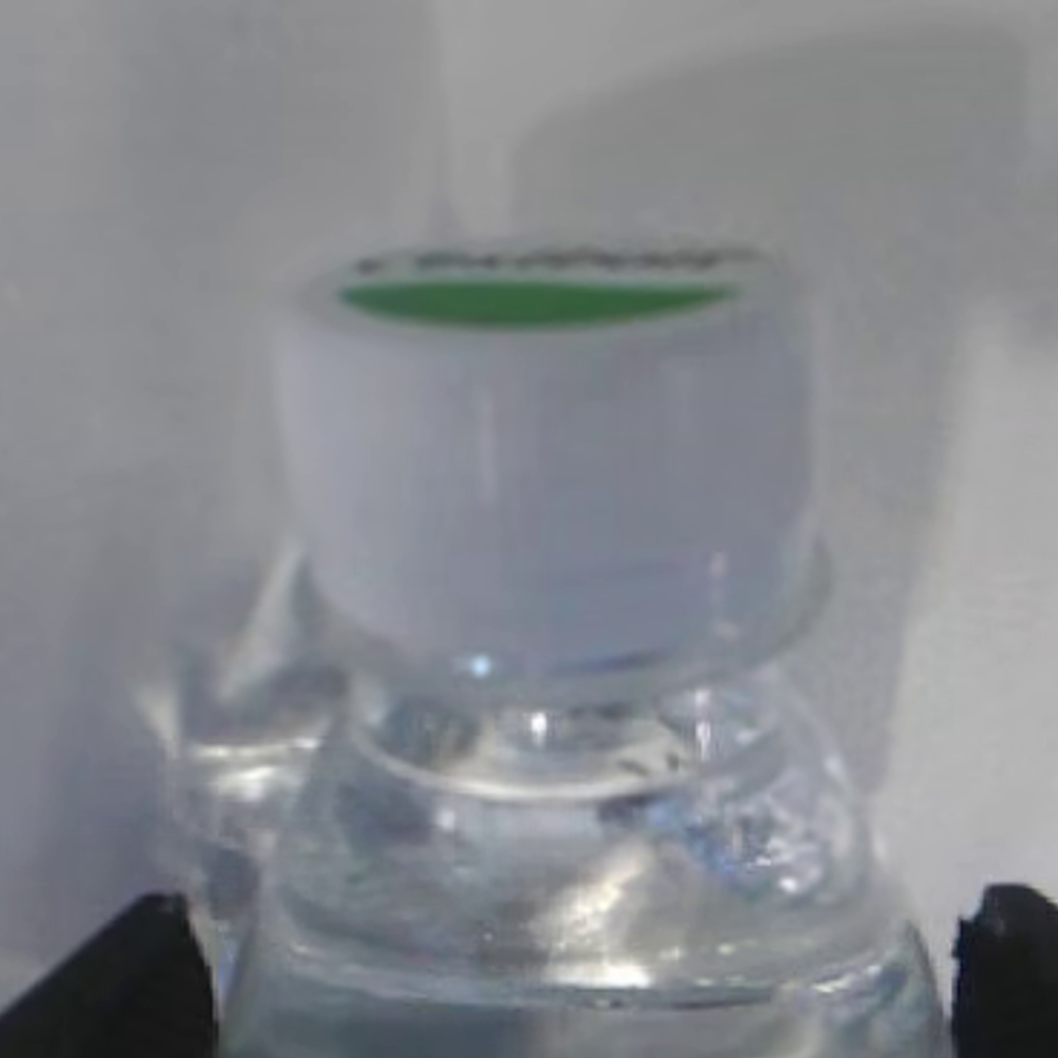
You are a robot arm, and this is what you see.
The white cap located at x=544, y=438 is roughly 4.4 centimetres across.
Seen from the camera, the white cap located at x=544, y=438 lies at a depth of 11.4 centimetres.
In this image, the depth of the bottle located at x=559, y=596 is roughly 11.9 centimetres.
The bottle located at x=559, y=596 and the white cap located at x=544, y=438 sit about 1.4 centimetres from each other.
